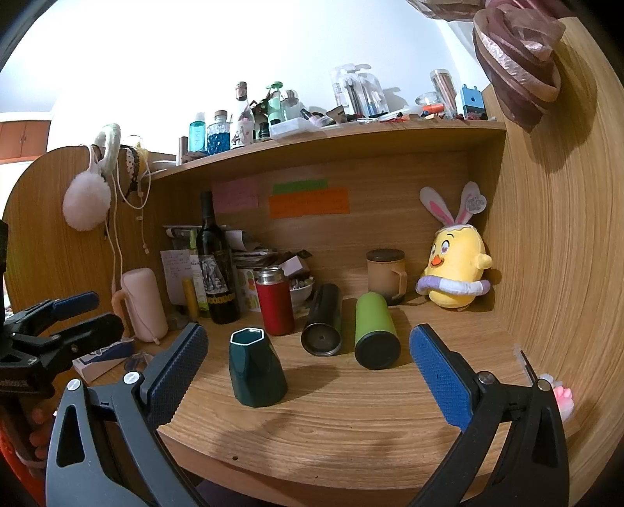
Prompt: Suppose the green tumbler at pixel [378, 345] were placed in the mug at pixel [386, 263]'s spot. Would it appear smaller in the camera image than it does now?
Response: yes

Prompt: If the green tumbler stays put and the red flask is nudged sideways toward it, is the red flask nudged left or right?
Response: right

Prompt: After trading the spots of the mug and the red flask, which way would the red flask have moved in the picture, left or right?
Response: right

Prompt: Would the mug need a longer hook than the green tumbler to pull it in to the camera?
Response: yes

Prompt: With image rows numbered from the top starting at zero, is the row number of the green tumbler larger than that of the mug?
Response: yes

